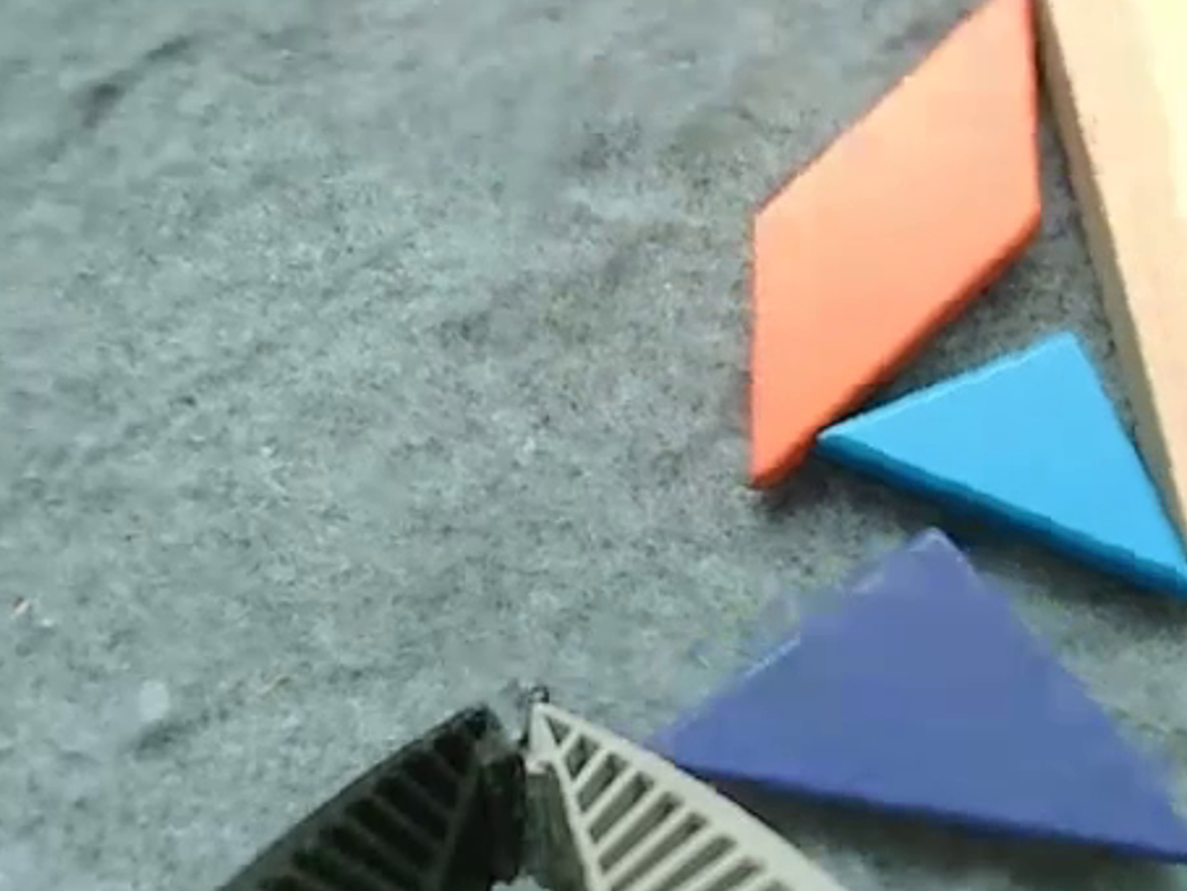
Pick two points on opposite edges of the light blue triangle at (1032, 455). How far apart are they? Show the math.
Real size ≈ 2.5 cm
Edges: (1003, 529), (1079, 340)
Size in pixels = √((1079 - 1003)² + (529 - 340)²) = 204 px
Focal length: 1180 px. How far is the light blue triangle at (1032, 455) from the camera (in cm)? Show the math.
Distance from the camera = focal length · real size / size in pixels = 1180 · 2.5 / 204 = 14.5 cm
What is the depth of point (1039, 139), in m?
0.159
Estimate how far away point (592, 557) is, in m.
0.157
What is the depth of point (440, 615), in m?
0.159
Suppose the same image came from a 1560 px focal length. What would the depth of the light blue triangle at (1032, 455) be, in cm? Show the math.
Distance from the camera = focal length · real size / size in pixels = 1560 · 2.5 / 204 = 19.1 cm
